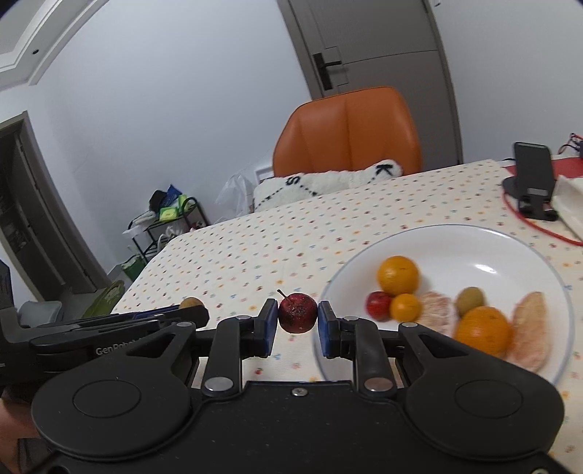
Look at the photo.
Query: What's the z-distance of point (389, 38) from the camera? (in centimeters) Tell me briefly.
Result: Close to 119.0 cm.
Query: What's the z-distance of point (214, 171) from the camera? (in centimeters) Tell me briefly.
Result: Close to 177.0 cm.
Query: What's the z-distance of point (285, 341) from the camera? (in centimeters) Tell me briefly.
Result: Close to 24.3 cm.
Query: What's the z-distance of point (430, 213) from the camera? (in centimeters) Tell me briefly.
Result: Close to 33.7 cm.
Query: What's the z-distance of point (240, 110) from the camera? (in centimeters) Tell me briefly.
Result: Close to 153.9 cm.
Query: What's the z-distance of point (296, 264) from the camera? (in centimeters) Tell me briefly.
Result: Close to 34.4 cm.
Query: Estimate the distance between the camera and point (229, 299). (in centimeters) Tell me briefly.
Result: 32.7 cm, roughly.
